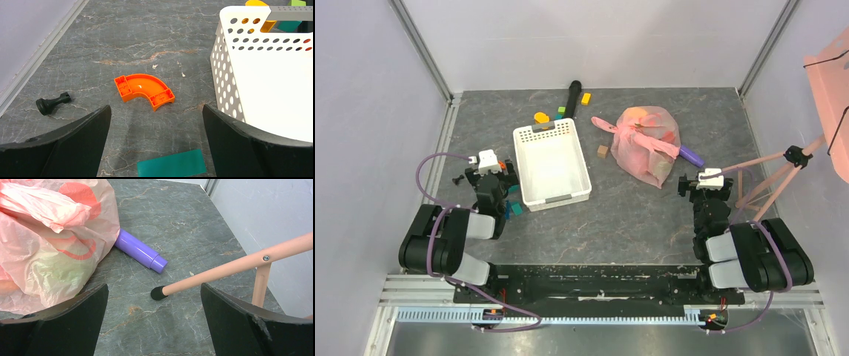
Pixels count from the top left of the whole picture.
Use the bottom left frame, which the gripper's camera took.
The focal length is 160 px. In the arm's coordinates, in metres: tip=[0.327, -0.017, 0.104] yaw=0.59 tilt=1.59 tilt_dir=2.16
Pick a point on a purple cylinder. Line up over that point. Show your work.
Purple cylinder: at (138, 251)
Going straight down, the gripper lands at: (143, 324)
Error right in the picture ≈ -0.017 m
Error up in the picture ≈ 0.110 m
Picture right, in the arm's axes = (cos(yaw), sin(yaw)) = (cos(0.59), sin(0.59)) = (0.831, 0.556)
Picture up, in the arm's axes = (-sin(yaw), cos(yaw)) = (-0.556, 0.831)
Move = error right · picture right + error up · picture up = -0.017 · (0.831, 0.556) + 0.110 · (-0.556, 0.831) = (-0.075, 0.082) m
Goal = tip + move = (0.327, -0.017) + (-0.075, 0.082) = (0.252, 0.065) m
Distance to move = √((-0.075)² + 0.082²) = 0.111 m
Lined up before the move (within 0.02 m)? 0.111 ≥ 0.02, so no
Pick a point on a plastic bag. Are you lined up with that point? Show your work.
Plastic bag: at (55, 241)
Going straight down, the gripper lands at: (143, 324)
Error right in the picture ≈ -0.106 m
Error up in the picture ≈ 0.045 m
Picture right, in the arm's axes = (cos(yaw), sin(yaw)) = (cos(0.59), sin(0.59)) = (0.831, 0.556)
Picture up, in the arm's axes = (-sin(yaw), cos(yaw)) = (-0.556, 0.831)
Move = error right · picture right + error up · picture up = -0.106 · (0.831, 0.556) + 0.045 · (-0.556, 0.831) = (-0.113, -0.022) m
Goal = tip + move = (0.327, -0.017) + (-0.113, -0.022) = (0.214, -0.039) m
Distance to move = √((-0.113)² + (-0.022)²) = 0.115 m
Lined up (within 0.02 m)? 0.115 ≥ 0.02, so no
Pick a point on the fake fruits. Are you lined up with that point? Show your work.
Fake fruits: at (62, 269)
Going straight down, the gripper lands at: (143, 324)
Error right in the picture ≈ -0.100 m
Error up in the picture ≈ 0.029 m
Picture right, in the arm's axes = (cos(yaw), sin(yaw)) = (cos(0.59), sin(0.59)) = (0.831, 0.556)
Picture up, in the arm's axes = (-sin(yaw), cos(yaw)) = (-0.556, 0.831)
Move = error right · picture right + error up · picture up = -0.100 · (0.831, 0.556) + 0.029 · (-0.556, 0.831) = (-0.099, -0.032) m
Goal = tip + move = (0.327, -0.017) + (-0.099, -0.032) = (0.228, -0.049) m
Distance to move = √((-0.099)² + (-0.032)²) = 0.104 m
Lined up (within 0.02 m)? 0.104 ≥ 0.02, so no
